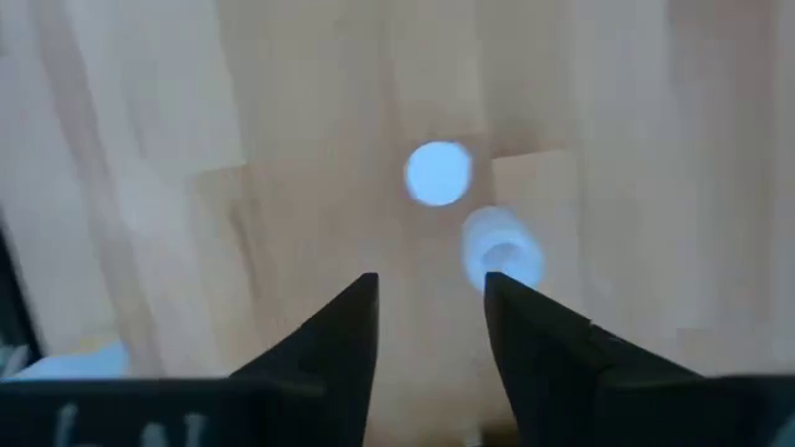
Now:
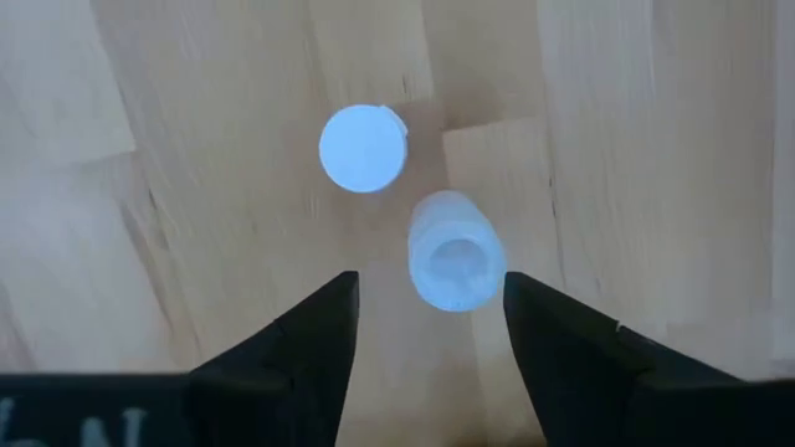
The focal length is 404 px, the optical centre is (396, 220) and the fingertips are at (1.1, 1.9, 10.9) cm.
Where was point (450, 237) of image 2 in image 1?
[498, 242]
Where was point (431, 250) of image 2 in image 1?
[483, 252]
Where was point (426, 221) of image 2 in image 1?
[477, 229]
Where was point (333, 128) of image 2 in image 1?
[418, 160]
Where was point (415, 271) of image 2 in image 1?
[470, 269]
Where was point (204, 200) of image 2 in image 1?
[297, 207]
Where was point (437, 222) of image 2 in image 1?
[486, 230]
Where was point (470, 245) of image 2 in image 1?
[514, 248]
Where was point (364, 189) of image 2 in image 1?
[440, 204]
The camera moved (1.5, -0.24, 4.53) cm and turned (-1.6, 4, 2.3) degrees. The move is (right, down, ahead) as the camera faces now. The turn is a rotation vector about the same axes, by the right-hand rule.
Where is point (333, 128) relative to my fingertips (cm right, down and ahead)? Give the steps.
Same point in image 1: (418, 160)
Lens distortion: small
With the camera's turn undone = (418, 160) rotated by (1.6, -4, -2.3) degrees = (387, 148)
Disparity in x = 387 - 333 = 54 px
Pixels from centre = 387 - 396 = -9 px
Depth = (focal length * move right - pixels from centre * move ahead) / disparity = (404 * 1.5 - (-9) * 4.53) / 54 = (606 - (-40.77)) / 54 = 646.77 / 54 = 12.0 cm
Right of the camera = (x - centre x) * depth / focal length = (333 - 396) * 12.0 / 404 = -1.9 cm
Down from the camera = (y - centre y) * depth / focal length = (128 - 220) * 12.0 / 404 = -2.7 cm
From the fingertips = (right, down, depth) - fingertips = (-1.9, -2.7, 12.0) - (1.1, 1.9, 10.9) = (-3.0, -4.6, 1.1) cm
Between the fingers? no
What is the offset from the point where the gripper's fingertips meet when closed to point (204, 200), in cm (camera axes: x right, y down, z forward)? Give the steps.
Same point in image 1: (297, 207)
Lens distortion: small
With the camera's turn undone = (297, 207) rotated by (1.6, -4, -2.3) degrees = (266, 200)
Disparity in x = 266 - 204 = 62 px
Pixels from centre = 266 - 396 = -130 px
Depth = (focal length * move right - pixels from centre * move ahead) / disparity = (404 * 1.5 - (-130) * 4.53) / 62 = (606 - (-588.9)) / 62 = 1194.9 / 62 = 19.3 cm
Right of the camera = (x - centre x) * depth / focal length = (204 - 396) * 19.3 / 404 = -9.2 cm
Down from the camera = (y - centre y) * depth / focal length = (200 - 220) * 19.3 / 404 = -1.0 cm
From the fingertips = (right, down, depth) - fingertips = (-9.2, -1.0, 19.3) - (1.1, 1.9, 10.9) = (-10.3, -2.9, 8.4) cm
Between the fingers? no
